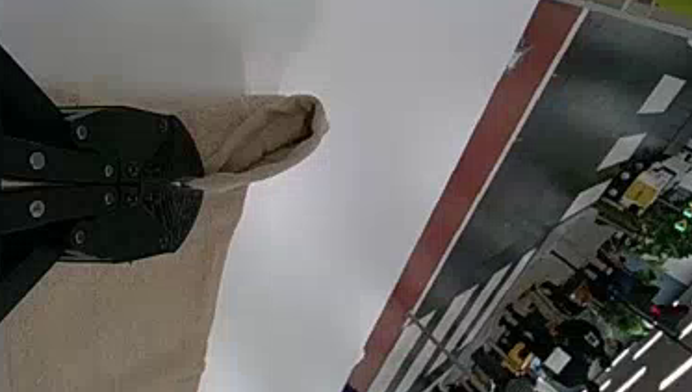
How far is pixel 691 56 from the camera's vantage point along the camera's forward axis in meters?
5.459

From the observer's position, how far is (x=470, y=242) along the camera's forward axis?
12.244 ft

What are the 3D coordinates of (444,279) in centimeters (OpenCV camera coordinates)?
(92.9, 78.9, 384.7)

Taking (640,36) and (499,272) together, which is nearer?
(640,36)

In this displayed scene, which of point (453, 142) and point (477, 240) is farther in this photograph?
point (477, 240)

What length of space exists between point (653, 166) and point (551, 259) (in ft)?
9.849

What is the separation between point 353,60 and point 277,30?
0.270 feet

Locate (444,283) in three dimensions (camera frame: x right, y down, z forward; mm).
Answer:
(946, 839, 3919)

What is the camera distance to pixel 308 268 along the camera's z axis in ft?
1.608

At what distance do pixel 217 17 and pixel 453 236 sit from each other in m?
3.267

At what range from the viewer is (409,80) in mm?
404

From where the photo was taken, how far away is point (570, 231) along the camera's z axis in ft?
22.388

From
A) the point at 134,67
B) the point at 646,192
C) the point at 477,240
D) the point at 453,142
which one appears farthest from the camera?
the point at 646,192

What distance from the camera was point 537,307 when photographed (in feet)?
22.740

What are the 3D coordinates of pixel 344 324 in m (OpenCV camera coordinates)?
(-0.003, 0.212, 0.672)

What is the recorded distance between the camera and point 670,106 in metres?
6.448

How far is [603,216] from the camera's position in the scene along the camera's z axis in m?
7.561

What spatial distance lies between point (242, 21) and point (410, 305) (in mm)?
3589

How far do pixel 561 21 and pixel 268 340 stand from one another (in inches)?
107.65

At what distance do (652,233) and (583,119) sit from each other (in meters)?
5.162

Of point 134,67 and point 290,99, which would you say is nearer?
point 134,67

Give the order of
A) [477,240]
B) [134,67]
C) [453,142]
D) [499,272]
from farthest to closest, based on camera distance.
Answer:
[499,272]
[477,240]
[453,142]
[134,67]

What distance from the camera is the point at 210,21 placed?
0.788ft
